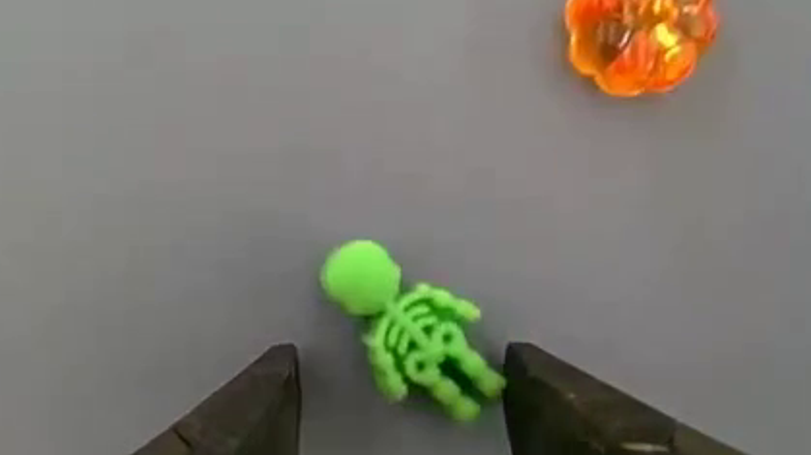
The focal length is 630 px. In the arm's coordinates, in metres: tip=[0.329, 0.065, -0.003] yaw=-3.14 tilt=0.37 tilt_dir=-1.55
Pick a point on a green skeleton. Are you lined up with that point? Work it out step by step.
Green skeleton: at (420, 349)
Going straight down, the gripper lands at: (399, 384)
Error right in the image ≈ 0.003 m
Error up in the image ≈ 0.007 m
Image right, in the arm's axes = (cos(yaw), sin(yaw)) = (cos(-3.14), sin(-3.14)) = (-1.000, -0.002)
Image up, in the arm's axes = (-sin(yaw), cos(yaw)) = (0.002, -1.000)
Move = error right × image right + error up × image up = 0.003 × (-1.000, -0.002) + 0.007 × (0.002, -1.000) = (-0.003, -0.007) m
Target = tip + move = (0.329, 0.065) + (-0.003, -0.007) = (0.326, 0.058) m
Length of the move = √((-0.003)² + (-0.007)²) = 0.008 m
Lined up (within 0.02 m)? 0.008 < 0.02, so yes
